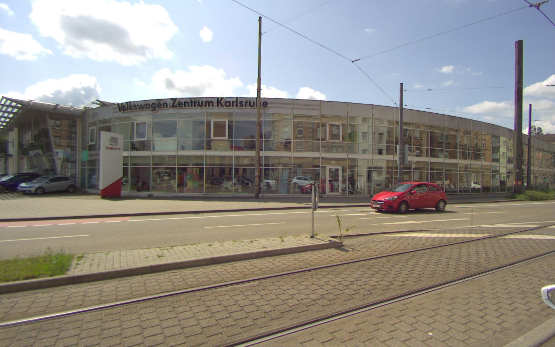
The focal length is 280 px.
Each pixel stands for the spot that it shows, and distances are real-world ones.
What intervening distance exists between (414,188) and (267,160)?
38.0ft

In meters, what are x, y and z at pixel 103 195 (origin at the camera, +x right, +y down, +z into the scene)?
(-12.82, 1.35, 20.74)

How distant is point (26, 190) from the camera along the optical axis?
22700mm

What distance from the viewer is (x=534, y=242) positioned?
21.9ft

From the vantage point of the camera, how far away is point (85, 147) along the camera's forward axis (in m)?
26.0

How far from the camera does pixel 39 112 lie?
26.2 meters

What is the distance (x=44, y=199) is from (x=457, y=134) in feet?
117

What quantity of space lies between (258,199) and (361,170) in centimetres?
1058

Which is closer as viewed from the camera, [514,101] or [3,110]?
[514,101]

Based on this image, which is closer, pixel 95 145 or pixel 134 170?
pixel 95 145

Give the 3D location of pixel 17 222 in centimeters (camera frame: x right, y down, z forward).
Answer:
(-928, 160, 1008)

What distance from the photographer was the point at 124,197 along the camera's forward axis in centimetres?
1930

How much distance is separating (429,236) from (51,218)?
1329 centimetres

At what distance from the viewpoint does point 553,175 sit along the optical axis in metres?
47.7

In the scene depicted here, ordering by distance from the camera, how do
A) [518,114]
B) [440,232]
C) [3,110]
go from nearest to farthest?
[440,232]
[518,114]
[3,110]

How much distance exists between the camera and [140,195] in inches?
823

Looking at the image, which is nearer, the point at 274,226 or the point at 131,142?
the point at 274,226

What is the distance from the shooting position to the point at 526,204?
1662 cm

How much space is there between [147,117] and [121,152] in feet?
11.2

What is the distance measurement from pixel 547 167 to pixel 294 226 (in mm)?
55555

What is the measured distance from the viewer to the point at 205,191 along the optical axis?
835 inches

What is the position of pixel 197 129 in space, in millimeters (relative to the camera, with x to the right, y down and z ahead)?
(-7737, -4177, 26750)

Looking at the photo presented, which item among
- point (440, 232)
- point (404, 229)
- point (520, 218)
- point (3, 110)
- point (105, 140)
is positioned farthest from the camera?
point (3, 110)
